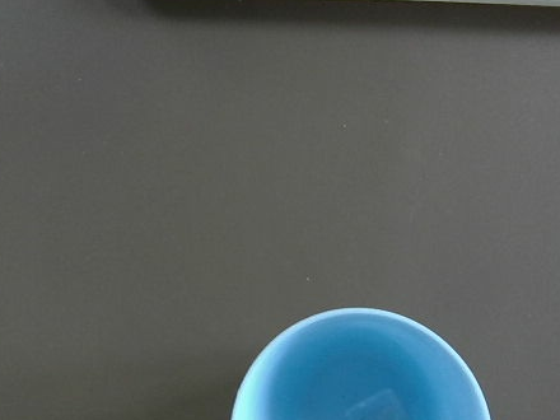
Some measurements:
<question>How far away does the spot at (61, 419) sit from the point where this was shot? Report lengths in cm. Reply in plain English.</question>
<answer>The spot at (61, 419) is at a depth of 26.6 cm.</answer>
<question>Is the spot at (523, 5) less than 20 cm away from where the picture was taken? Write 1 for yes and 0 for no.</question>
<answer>0</answer>
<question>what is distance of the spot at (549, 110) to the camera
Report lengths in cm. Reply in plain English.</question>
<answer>Looking through the camera, the spot at (549, 110) is about 27.2 cm away.</answer>
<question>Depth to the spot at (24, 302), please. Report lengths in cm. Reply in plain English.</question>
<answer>By my estimate, the spot at (24, 302) is 28.1 cm from the camera.</answer>
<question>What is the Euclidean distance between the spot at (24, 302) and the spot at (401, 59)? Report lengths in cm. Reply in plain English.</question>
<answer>The distance from the spot at (24, 302) to the spot at (401, 59) is 21.5 cm.</answer>
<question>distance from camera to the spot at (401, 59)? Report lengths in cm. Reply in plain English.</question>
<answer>The spot at (401, 59) is at a depth of 28.7 cm.</answer>
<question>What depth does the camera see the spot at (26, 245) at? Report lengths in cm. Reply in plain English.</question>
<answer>In this image, the depth of the spot at (26, 245) is roughly 28.7 cm.</answer>
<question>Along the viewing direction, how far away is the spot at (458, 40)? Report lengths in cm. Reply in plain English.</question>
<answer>The photo places the spot at (458, 40) at a depth of 28.5 cm.</answer>
